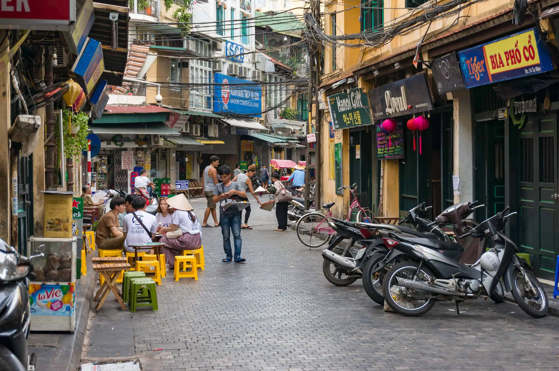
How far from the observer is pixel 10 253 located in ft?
12.9

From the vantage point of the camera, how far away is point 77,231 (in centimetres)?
984

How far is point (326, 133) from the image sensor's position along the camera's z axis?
20.0 m

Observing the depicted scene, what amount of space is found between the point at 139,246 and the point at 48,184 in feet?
5.76

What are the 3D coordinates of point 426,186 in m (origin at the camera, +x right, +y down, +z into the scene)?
(3.32, 0.01, 14.22)

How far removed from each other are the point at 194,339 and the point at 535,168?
593cm

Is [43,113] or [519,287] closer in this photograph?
[519,287]

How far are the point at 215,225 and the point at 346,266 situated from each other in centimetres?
952

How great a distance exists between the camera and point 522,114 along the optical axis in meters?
9.71

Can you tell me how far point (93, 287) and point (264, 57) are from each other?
3972 centimetres

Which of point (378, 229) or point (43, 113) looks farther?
point (43, 113)

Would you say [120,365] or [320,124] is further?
[320,124]

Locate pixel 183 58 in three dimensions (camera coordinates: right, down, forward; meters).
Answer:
(-4.66, -6.18, 30.62)

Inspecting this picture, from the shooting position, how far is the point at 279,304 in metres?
8.21

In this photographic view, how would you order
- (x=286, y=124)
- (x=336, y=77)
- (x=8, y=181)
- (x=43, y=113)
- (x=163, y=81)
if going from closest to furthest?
(x=8, y=181), (x=43, y=113), (x=336, y=77), (x=163, y=81), (x=286, y=124)

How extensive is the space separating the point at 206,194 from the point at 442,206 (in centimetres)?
762

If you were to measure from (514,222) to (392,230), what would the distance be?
9.93 feet

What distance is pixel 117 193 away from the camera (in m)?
16.7

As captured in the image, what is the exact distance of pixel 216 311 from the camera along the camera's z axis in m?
7.79

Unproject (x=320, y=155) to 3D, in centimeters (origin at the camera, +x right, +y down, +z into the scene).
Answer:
(128, -95, 1983)

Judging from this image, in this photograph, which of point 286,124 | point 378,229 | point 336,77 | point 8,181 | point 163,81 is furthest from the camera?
point 286,124

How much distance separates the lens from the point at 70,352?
18.2 feet

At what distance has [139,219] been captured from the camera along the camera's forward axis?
32.3 feet
